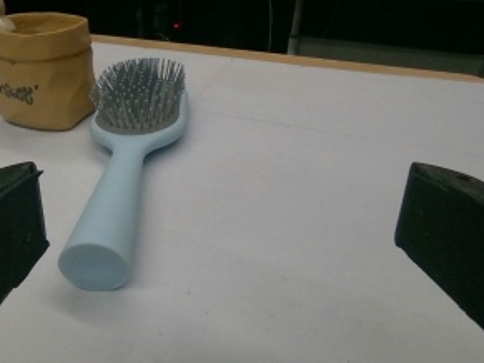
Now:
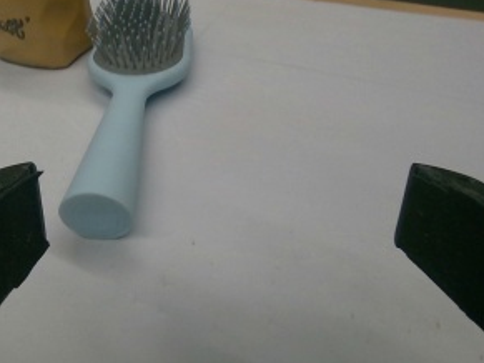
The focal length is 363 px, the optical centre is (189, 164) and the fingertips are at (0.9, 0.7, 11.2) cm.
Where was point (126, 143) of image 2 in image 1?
[124, 197]
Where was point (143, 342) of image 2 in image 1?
out of view
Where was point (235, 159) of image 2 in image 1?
[230, 210]
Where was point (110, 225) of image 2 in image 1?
[107, 276]
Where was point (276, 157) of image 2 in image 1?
[270, 208]
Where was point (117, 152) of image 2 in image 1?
[115, 205]
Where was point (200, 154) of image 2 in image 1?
[196, 207]
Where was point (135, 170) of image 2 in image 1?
[132, 222]
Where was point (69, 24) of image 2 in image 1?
[73, 90]
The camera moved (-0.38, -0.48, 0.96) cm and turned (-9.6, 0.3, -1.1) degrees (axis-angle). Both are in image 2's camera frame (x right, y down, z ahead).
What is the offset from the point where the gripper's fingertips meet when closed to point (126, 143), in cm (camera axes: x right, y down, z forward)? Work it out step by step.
Same point in image 1: (124, 197)
Lens distortion: small
With the camera's turn undone = (124, 197) rotated by (9.6, -0.3, 1.1) degrees = (122, 135)
Disparity in y = 135 - 143 = -8 px, too small to triangulate
Estimated depth ≈ 17.3 cm
Right of the camera = (x - centre x) · depth / focal length = (126 - 189) · 17.3 / 363 = -3.0 cm
Down from the camera = (y - centre y) · depth / focal length = (143 - 164) · 17.3 / 363 = -1.0 cm
From the fingertips = (right, down, depth) - fingertips = (-3.0, -1.0, 17.3) - (0.9, 0.7, 11.2) = (-3.9, -1.7, 6.1) cm
Between the fingers? no
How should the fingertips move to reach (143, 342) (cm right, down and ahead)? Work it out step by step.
Same point in image 1: out of view, so can't triangulate
Estimated depth ≈ 12.9 cm
Right of the camera = (x - centre x) · depth / focal length = (143 - 189) · 12.9 / 363 = -1.6 cm
Down from the camera = (y - centre y) · depth / focal length = (342 - 164) · 12.9 / 363 = 6.3 cm
From the fingertips = (right, down, depth) - fingertips = (-1.6, 6.3, 12.9) - (0.9, 0.7, 11.2) = (-2.5, 5.6, 1.7) cm
Between the fingers? no
